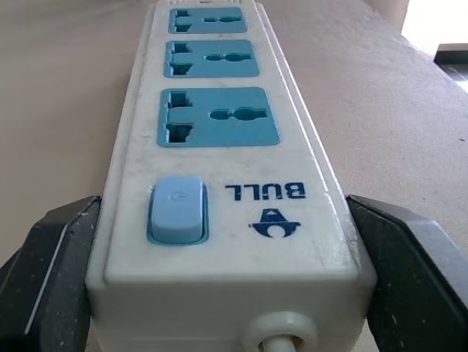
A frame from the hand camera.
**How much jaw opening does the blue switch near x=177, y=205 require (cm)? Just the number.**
1.1

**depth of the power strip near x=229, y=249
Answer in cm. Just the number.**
8.5

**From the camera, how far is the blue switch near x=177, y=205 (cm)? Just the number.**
9.1

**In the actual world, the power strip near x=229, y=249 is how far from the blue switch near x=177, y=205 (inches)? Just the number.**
0.6

